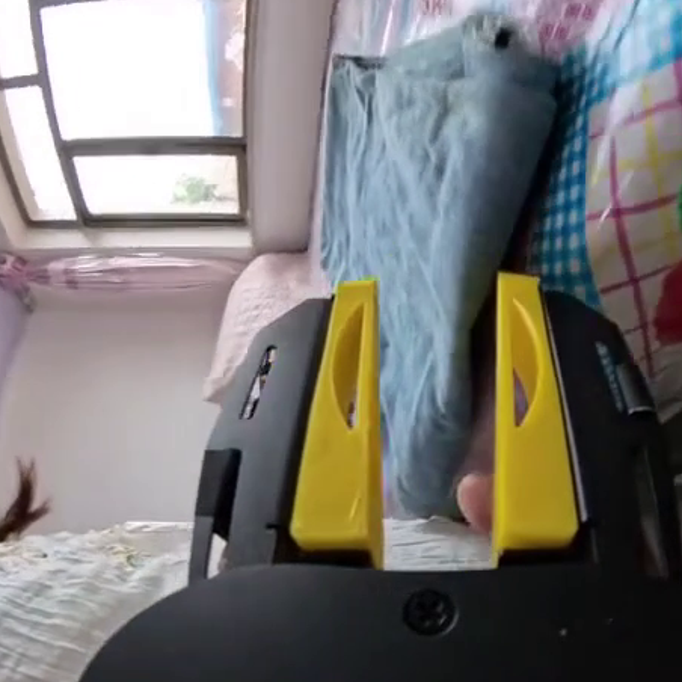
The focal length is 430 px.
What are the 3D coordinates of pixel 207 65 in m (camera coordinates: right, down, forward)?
(-0.759, -1.368, 1.898)

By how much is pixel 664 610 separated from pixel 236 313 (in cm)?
238.1

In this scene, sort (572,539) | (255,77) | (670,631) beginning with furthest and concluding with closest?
(255,77) > (572,539) > (670,631)

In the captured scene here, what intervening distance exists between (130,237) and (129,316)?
18.85 inches

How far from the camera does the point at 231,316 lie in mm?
2338

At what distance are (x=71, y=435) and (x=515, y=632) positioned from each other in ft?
8.891

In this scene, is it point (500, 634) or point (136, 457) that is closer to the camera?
point (500, 634)

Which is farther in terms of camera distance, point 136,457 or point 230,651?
point 136,457

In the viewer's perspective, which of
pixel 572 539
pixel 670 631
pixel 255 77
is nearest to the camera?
pixel 670 631

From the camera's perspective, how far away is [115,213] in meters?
2.428

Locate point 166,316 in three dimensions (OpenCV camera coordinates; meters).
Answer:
(-1.098, -0.137, 2.610)

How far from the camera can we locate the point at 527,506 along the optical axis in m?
0.063

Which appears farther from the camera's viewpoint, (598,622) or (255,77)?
(255,77)

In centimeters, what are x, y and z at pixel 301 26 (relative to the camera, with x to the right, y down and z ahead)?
(-25.6, -141.5, 164.5)

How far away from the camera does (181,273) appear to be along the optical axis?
2.487 m

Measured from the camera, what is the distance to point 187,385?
242.5 centimetres

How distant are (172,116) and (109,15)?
65.4 centimetres

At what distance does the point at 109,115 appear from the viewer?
202.4cm

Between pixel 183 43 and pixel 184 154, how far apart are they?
2.020ft

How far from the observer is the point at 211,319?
263.4 centimetres

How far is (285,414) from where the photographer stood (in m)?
0.086

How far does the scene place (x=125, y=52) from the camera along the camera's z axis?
5.855ft

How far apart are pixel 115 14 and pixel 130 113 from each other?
1.795ft
